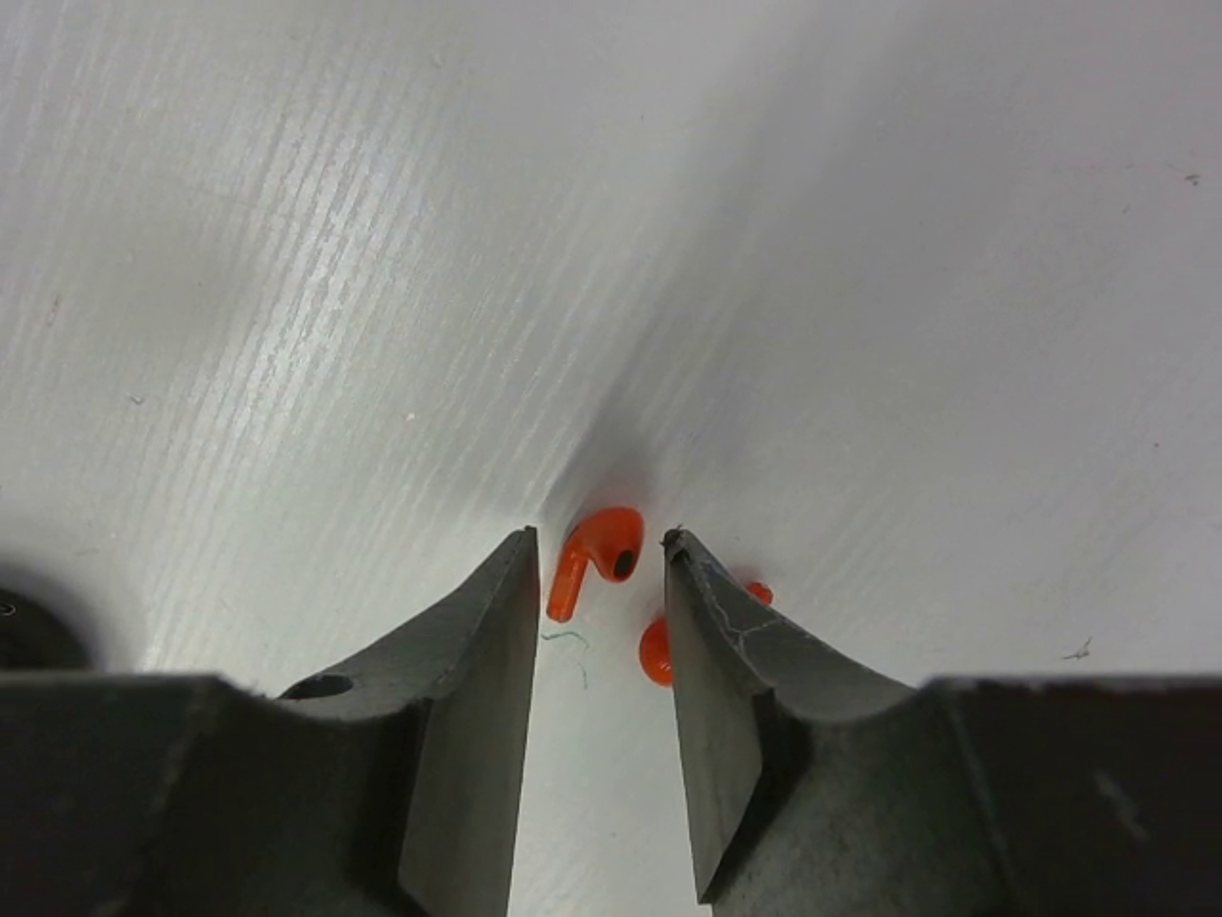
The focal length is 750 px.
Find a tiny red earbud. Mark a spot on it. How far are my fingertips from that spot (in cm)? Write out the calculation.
Where the fingertips would meet: pixel (601, 545), depth ≈ 14.9 cm
Tiny red earbud: pixel (608, 539), depth ≈ 16.1 cm
Ahead = object depth - fingertip depth = 16.1 - 14.9 = 1.2 cm
Right of the fingertips ≈ 0.1 cm
Down from the fingertips ≈ 0.0 cm
Distance = √(ahead² + right² + down²) = √(1.2² + 0.1² + 0.0²) = 1.2 cm
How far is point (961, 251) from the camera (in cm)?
14.4
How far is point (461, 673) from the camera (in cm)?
7.9
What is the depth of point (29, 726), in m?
0.034
